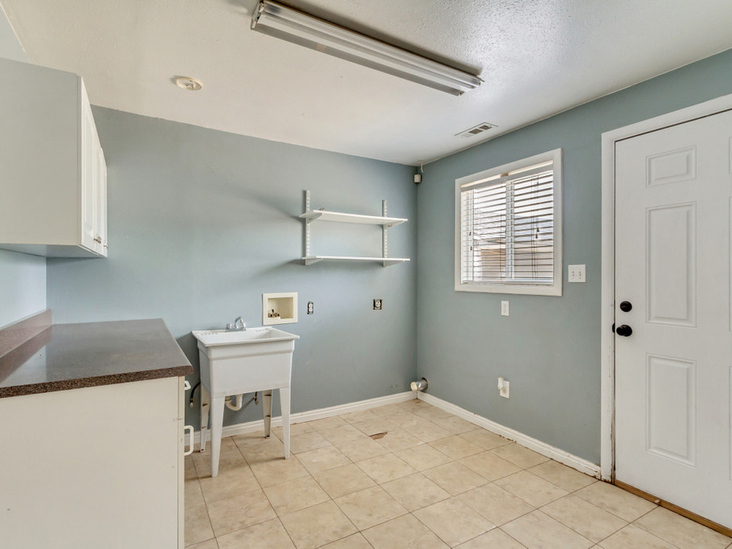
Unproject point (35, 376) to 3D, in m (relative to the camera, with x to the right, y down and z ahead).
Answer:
(-0.95, 0.29, 1.10)

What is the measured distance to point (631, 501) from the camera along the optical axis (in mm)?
2065

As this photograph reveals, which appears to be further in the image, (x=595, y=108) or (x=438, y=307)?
(x=438, y=307)

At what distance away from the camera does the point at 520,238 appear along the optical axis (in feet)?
9.23

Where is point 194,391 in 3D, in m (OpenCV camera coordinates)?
(-1.22, 0.83, 2.72)

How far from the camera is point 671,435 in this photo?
2.00 m

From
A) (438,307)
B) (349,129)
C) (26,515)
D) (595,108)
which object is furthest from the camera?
(438,307)

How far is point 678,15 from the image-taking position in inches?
62.2

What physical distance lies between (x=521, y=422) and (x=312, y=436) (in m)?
1.51

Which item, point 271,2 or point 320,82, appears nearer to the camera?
point 271,2

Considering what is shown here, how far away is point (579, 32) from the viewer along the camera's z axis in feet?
5.58

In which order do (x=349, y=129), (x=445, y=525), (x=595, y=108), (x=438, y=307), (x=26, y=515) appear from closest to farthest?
(x=26, y=515) → (x=445, y=525) → (x=595, y=108) → (x=349, y=129) → (x=438, y=307)

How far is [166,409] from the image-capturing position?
1.21 m

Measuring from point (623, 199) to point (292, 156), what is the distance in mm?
2320

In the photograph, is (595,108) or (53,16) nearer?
(53,16)

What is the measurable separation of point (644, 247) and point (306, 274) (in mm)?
2281

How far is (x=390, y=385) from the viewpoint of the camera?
11.8 feet

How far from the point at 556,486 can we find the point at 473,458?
19.8 inches

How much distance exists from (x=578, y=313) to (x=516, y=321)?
0.47m

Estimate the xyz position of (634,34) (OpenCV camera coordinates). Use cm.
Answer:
(117, -105, 171)

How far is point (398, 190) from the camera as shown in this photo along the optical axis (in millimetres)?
3671

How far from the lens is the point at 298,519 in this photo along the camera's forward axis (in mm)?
1892

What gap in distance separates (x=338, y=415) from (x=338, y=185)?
1980mm
